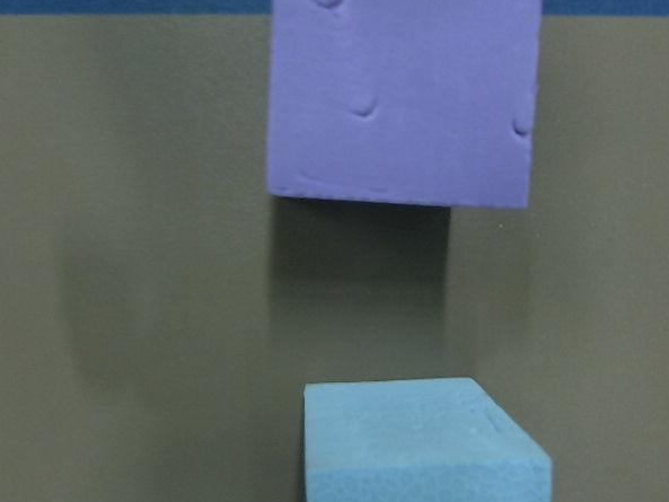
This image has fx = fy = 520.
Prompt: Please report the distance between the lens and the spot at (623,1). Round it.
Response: 7 inches.

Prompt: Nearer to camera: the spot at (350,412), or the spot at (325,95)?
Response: The spot at (325,95).

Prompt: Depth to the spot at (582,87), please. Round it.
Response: 7 inches.

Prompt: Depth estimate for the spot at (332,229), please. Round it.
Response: 7 inches.

